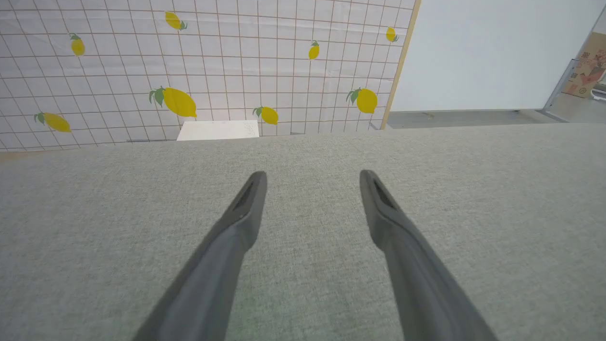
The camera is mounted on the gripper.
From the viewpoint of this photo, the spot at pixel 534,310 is 12.1 centimetres away.
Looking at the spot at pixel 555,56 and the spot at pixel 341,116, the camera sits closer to the spot at pixel 341,116.
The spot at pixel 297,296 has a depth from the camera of 12.4 centimetres.
